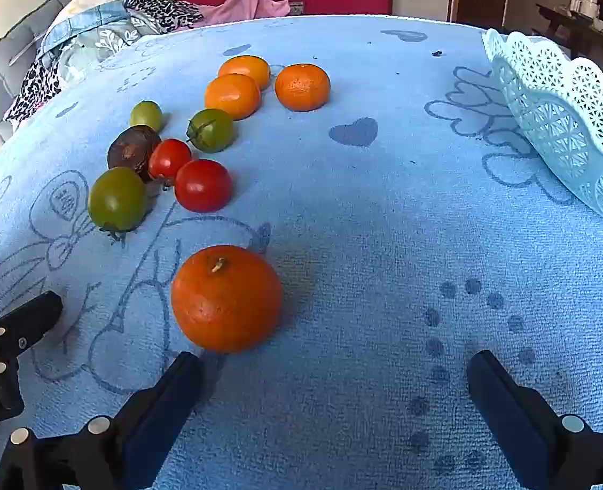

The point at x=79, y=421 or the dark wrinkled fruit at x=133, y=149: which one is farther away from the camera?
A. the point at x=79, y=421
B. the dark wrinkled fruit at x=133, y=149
B

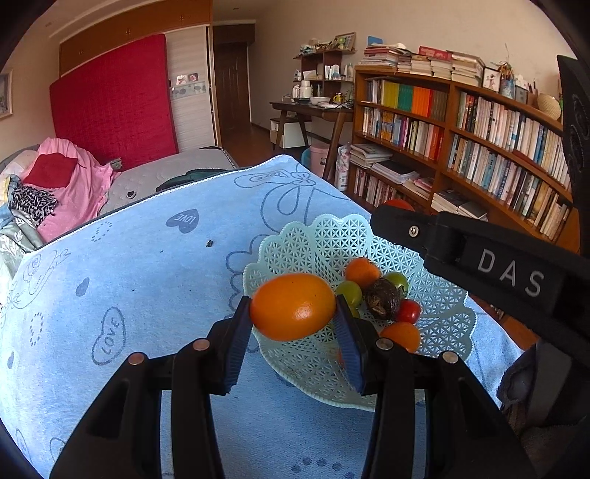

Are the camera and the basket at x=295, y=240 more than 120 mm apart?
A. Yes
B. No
A

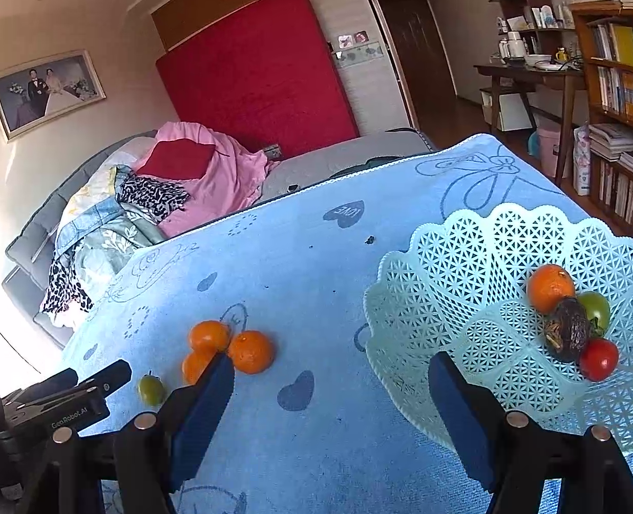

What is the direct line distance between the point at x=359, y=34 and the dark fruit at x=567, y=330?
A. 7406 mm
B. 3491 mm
B

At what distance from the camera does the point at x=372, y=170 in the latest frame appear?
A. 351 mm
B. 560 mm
B

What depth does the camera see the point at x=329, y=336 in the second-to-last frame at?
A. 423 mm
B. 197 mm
B

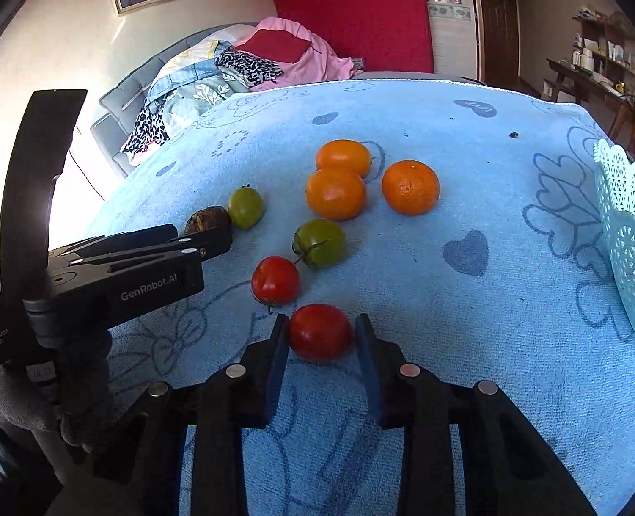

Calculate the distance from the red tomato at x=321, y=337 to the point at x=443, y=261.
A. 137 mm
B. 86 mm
B

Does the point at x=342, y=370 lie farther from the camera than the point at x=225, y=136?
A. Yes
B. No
B

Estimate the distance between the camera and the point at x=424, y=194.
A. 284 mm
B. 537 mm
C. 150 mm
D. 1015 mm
C

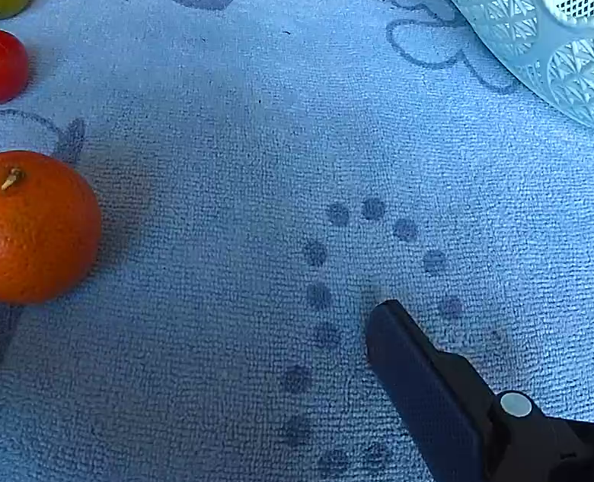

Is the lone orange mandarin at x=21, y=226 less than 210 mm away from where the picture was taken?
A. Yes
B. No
A

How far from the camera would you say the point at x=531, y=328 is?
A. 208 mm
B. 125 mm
B

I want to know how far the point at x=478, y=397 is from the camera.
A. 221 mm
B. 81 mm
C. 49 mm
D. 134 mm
B

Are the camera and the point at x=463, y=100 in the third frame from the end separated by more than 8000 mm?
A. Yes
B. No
B

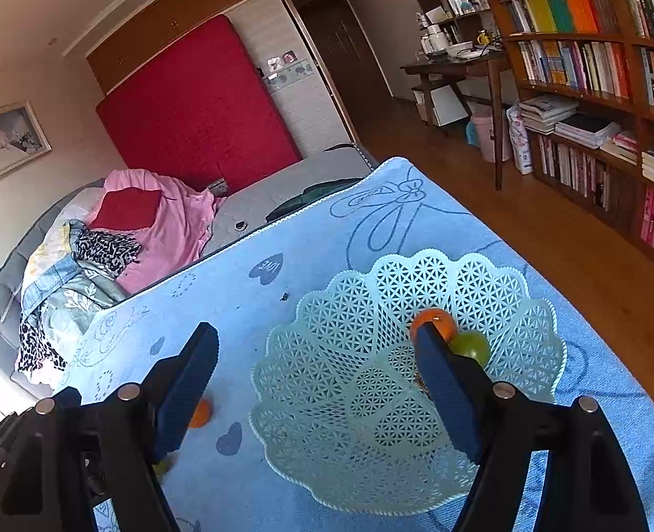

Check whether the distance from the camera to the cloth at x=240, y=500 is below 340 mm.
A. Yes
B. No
A

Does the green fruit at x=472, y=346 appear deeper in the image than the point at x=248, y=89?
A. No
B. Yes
A

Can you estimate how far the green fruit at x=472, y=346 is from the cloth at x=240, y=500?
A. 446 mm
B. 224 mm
B

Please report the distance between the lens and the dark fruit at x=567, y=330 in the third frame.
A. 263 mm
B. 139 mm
B

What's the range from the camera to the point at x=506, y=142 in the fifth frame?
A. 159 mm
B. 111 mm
A

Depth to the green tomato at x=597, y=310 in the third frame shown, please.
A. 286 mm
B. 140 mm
B

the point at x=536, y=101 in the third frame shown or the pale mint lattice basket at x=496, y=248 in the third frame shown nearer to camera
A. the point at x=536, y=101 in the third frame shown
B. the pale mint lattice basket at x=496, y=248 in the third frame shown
B

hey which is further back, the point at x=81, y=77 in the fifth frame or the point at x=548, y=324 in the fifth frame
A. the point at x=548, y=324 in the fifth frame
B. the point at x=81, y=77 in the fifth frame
B

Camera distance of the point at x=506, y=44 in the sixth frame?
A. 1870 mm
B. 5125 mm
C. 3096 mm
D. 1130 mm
D

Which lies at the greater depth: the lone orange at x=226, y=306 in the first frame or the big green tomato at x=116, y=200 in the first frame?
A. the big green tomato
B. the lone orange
A

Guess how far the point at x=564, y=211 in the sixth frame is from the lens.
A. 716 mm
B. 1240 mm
B

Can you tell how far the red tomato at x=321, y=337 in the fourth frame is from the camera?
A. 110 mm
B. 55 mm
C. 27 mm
A

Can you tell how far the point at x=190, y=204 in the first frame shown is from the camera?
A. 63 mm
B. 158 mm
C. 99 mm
B

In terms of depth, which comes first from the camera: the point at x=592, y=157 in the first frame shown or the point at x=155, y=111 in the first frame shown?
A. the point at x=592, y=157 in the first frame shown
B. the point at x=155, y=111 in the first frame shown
A

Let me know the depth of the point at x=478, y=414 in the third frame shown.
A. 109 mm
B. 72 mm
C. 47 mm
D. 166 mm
B

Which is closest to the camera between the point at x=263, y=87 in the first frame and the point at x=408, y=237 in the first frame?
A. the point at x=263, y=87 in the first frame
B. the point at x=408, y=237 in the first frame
B

